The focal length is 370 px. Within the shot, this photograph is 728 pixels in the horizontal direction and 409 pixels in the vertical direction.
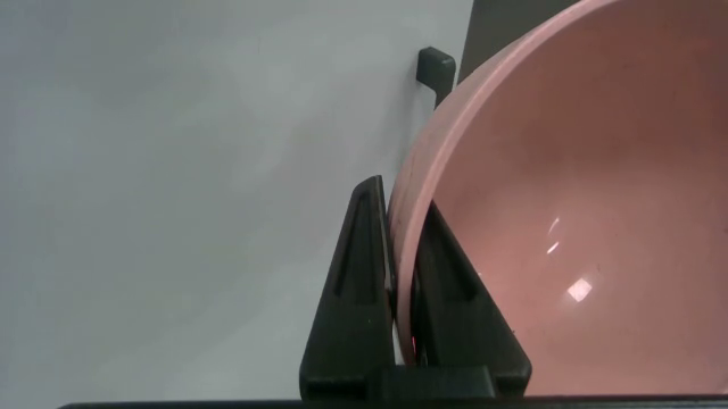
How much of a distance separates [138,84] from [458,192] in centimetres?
12.8

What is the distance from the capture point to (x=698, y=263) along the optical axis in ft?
0.445

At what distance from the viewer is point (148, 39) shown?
13.6 cm

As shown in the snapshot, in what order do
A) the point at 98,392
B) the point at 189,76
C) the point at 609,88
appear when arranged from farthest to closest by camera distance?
the point at 98,392 > the point at 189,76 > the point at 609,88

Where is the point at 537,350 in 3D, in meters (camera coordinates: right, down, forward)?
(0.067, 0.054, 0.142)

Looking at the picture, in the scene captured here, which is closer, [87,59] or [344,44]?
[87,59]

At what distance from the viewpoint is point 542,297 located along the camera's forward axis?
0.469 ft

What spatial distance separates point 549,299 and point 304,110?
0.148m

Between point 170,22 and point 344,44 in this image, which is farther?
point 344,44

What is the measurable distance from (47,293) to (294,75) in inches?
6.06

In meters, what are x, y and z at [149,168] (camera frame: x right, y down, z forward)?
(-0.095, -0.018, 0.166)

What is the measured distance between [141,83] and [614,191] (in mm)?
186

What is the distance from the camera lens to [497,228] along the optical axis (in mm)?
136

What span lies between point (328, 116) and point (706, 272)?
18.3cm

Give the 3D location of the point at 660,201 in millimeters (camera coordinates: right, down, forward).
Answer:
(111, -3, 137)

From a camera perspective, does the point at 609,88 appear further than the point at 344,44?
No

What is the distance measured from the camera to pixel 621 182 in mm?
138

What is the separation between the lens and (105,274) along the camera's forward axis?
183 mm

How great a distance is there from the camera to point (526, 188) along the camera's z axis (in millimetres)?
135

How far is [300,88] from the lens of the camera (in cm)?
19.1

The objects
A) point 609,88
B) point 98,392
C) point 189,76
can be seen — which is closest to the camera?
point 609,88

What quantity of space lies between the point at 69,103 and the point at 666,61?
198mm

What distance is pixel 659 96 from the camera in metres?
0.119
